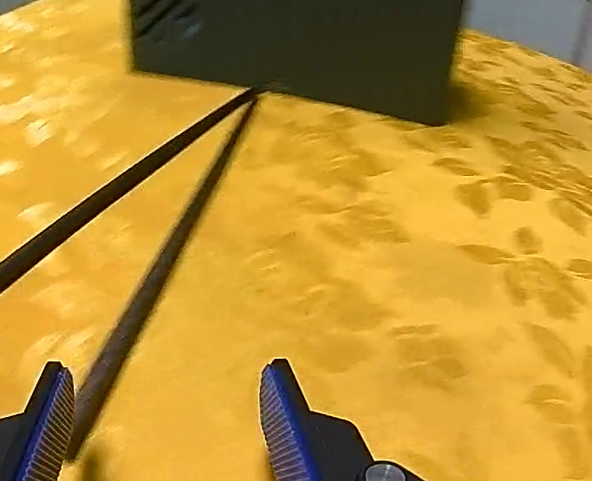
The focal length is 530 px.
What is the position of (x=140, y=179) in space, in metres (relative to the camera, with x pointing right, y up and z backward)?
(-0.070, 0.028, -0.234)

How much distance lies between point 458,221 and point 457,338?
0.074 m

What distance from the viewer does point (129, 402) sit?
0.146 m

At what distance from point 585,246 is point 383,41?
15.8 cm

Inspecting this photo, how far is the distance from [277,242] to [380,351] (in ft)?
0.208

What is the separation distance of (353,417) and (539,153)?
24.3cm

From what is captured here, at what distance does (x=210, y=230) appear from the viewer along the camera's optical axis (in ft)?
0.701

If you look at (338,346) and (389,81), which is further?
(389,81)

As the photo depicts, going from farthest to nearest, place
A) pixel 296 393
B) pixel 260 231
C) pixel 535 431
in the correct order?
pixel 260 231
pixel 535 431
pixel 296 393

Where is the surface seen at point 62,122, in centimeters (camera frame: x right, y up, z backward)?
(-12.6, 6.7, -27.0)

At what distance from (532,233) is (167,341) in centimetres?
18.3

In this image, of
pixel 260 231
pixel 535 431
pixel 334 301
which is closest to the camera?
pixel 535 431

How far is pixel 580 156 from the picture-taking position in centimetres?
33.1

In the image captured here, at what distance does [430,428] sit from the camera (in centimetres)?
15.6

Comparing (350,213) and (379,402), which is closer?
(379,402)

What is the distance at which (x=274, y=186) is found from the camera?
24.5cm

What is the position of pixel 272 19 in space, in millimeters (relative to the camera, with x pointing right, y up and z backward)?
(-9, 129, -297)

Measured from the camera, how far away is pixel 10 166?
23.1cm

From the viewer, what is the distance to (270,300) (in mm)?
189

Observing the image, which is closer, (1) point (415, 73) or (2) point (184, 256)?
(2) point (184, 256)

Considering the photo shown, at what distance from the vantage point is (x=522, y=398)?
170 millimetres

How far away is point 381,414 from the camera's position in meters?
0.158
